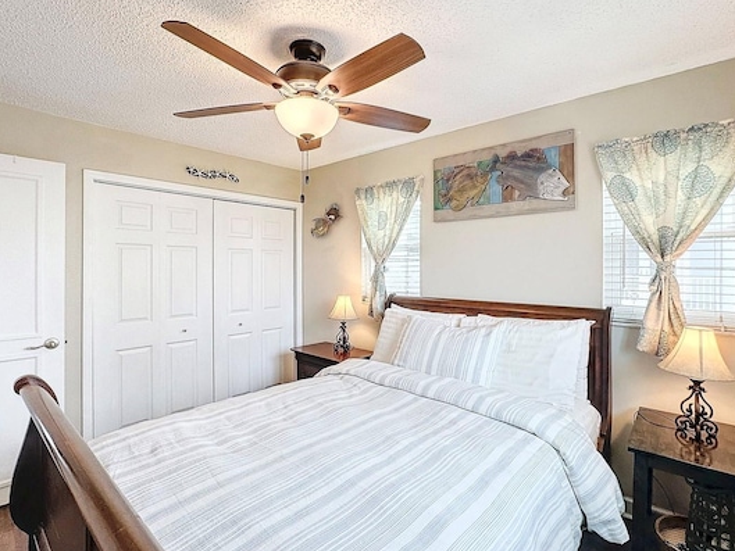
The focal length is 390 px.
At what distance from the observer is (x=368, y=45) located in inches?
71.3

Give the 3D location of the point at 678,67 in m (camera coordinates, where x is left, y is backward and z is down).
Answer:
(-1.62, -1.93, -1.09)

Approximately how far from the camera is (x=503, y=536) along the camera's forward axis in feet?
3.64

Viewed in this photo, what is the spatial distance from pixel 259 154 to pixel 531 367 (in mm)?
2934

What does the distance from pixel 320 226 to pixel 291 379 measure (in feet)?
5.31

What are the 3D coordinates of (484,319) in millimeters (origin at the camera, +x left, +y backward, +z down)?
(-738, -2430, 276)

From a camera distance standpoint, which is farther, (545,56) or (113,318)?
(113,318)

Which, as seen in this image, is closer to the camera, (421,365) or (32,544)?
(32,544)

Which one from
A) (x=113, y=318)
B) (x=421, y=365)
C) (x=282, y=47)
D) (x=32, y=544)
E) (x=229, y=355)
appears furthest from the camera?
(x=229, y=355)

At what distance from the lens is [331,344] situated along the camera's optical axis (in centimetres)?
378

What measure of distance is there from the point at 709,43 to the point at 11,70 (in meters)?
3.51

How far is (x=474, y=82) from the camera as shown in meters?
2.16

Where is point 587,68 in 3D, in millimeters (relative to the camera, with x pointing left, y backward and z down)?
(-1168, -1990, -1101)

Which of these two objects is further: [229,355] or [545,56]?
[229,355]

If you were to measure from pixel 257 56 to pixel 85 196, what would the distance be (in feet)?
5.92

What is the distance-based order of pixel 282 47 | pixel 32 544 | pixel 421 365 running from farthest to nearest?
pixel 421 365, pixel 282 47, pixel 32 544

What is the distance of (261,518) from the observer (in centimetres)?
109

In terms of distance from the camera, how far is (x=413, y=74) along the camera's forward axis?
2079mm

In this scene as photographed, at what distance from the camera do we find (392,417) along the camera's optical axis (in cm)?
176

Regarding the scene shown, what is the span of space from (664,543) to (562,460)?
82 cm

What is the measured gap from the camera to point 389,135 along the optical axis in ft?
10.2

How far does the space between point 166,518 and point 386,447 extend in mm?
722

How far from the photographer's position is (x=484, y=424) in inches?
65.3
